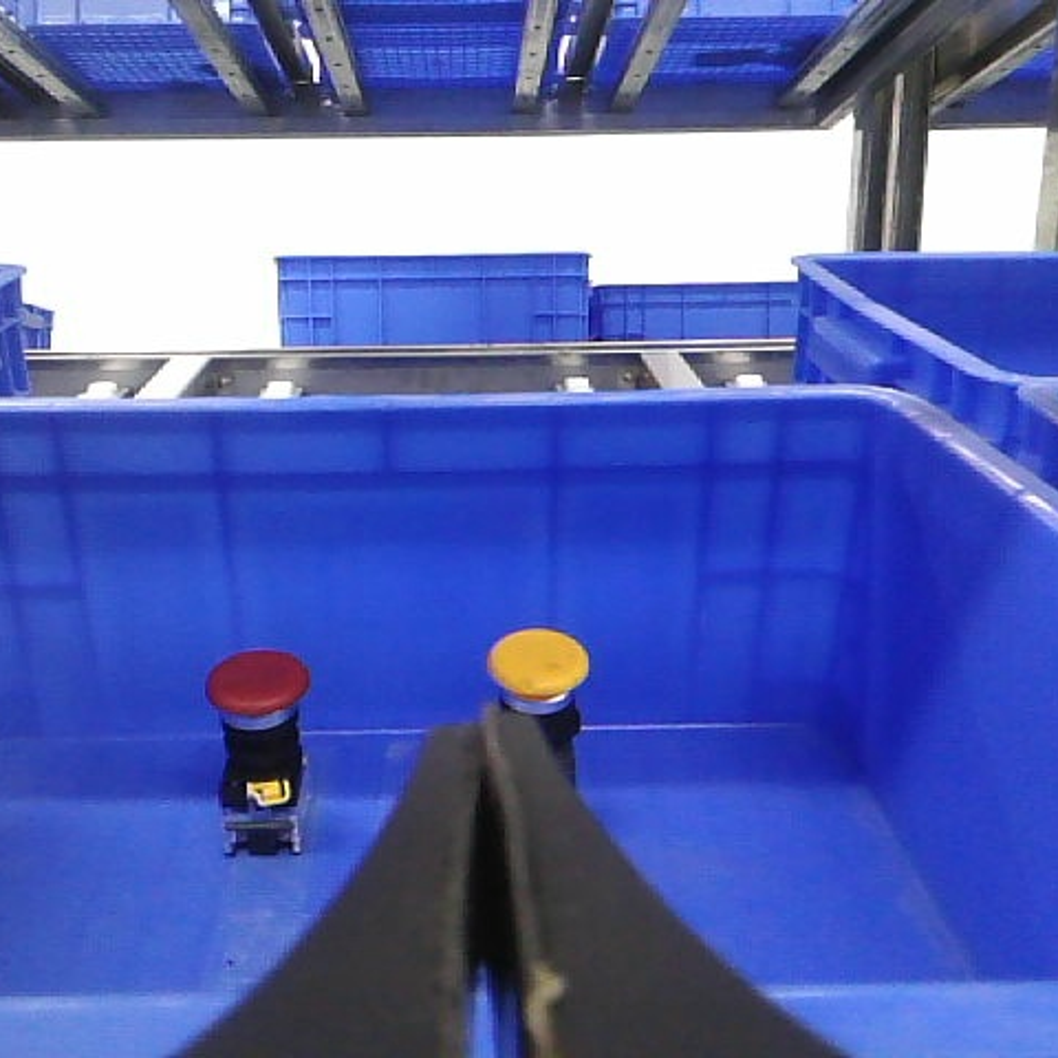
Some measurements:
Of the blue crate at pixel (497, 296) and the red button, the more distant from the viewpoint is the blue crate.
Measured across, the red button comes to 3.7 centimetres.
